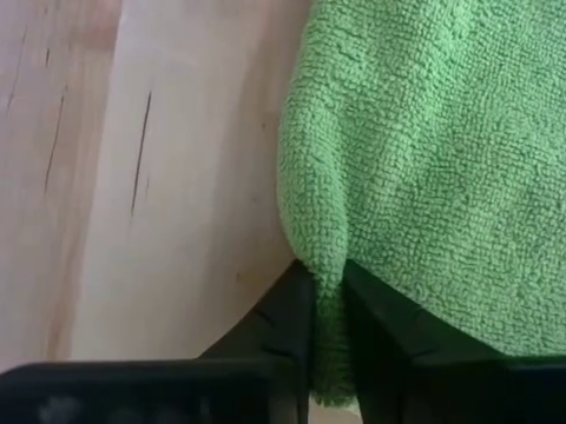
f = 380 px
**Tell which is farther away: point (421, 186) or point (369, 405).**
Point (421, 186) is further away.

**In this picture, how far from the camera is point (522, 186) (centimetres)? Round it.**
Depth: 11 cm.

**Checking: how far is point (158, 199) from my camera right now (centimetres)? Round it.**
10 cm.

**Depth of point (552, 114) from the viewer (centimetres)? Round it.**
11 cm.

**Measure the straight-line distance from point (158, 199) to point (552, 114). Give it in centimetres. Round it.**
12 cm

